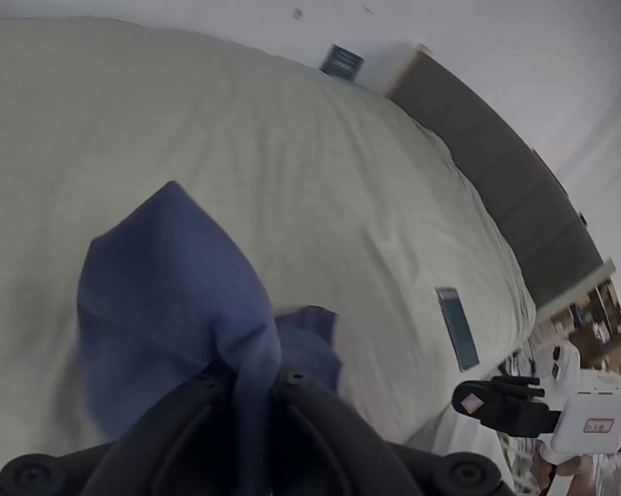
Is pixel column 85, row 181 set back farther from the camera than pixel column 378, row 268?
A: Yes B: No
B
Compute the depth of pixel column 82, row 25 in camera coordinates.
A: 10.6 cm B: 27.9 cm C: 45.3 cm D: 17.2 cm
C
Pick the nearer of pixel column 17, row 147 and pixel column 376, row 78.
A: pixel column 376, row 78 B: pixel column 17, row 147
B
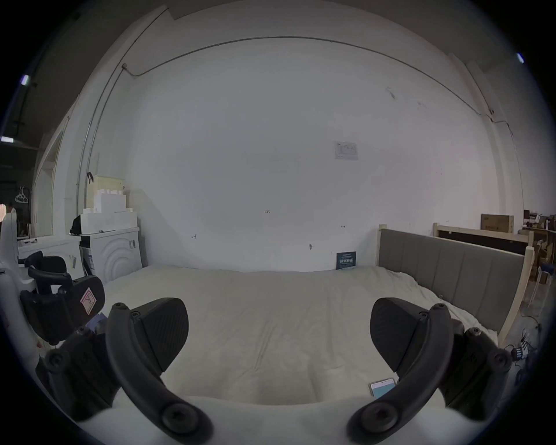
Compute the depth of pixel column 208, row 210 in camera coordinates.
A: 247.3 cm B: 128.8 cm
B
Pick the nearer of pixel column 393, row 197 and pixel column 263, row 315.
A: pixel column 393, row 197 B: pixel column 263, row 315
B
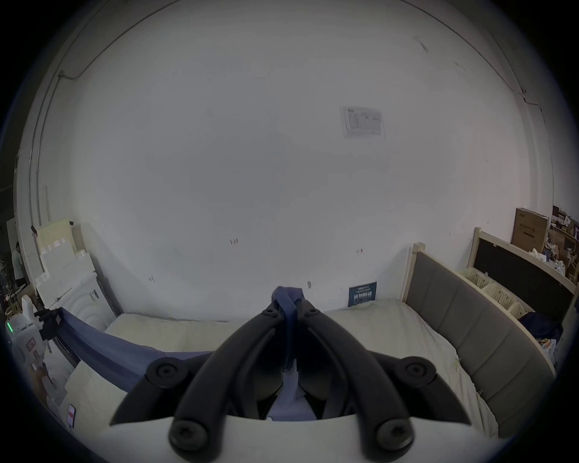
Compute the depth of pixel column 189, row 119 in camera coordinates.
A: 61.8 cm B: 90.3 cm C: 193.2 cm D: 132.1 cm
A
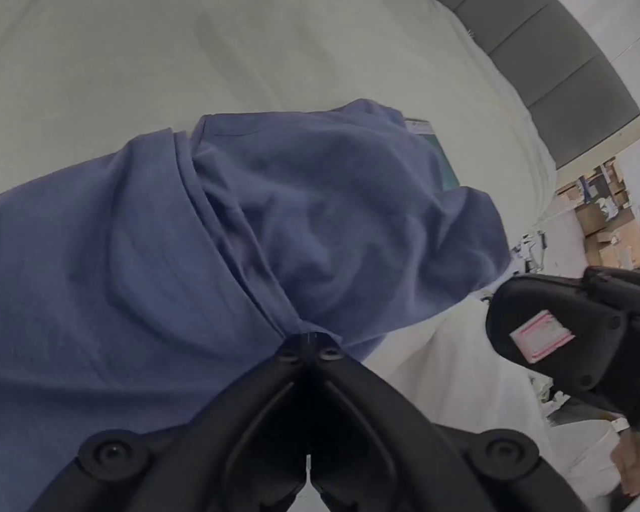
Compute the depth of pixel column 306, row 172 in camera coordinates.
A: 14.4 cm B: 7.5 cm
A
